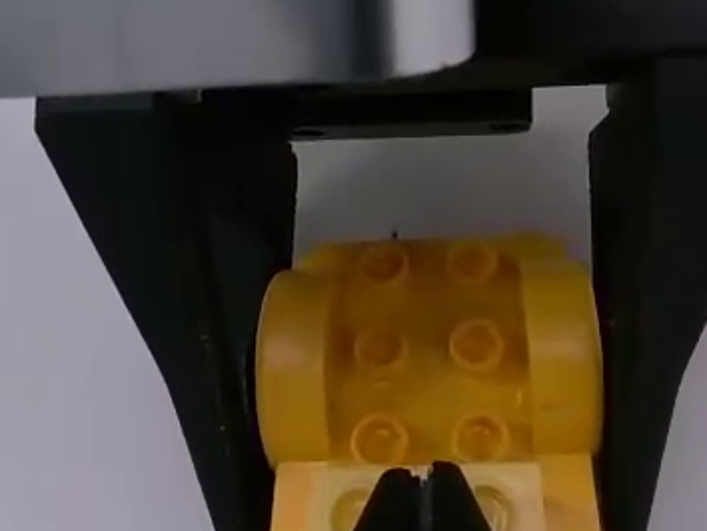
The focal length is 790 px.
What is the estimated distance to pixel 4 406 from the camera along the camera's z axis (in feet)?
0.539

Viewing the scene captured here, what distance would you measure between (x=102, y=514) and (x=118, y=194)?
0.071 m

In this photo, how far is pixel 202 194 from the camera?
110 millimetres

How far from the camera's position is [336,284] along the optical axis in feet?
0.403

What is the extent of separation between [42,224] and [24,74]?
132 mm

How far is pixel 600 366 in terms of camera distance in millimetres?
111

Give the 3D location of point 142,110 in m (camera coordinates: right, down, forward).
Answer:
(-0.027, -0.020, 0.101)

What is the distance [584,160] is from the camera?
6.73 inches

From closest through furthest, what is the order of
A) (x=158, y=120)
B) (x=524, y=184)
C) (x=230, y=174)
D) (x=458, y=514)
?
(x=458, y=514) < (x=158, y=120) < (x=230, y=174) < (x=524, y=184)

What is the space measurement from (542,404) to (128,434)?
3.30 inches

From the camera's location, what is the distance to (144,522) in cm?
14.7

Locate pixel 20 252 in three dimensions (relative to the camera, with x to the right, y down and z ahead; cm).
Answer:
(-7.5, -0.3, 18.4)

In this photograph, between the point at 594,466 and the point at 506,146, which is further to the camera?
the point at 506,146

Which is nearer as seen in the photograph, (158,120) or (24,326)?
(158,120)

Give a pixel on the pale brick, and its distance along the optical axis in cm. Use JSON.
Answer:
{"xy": [520, 520], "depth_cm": 10.1}

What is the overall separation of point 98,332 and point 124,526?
0.136ft

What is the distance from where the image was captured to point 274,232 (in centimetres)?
14.3

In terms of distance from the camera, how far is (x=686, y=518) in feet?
0.429
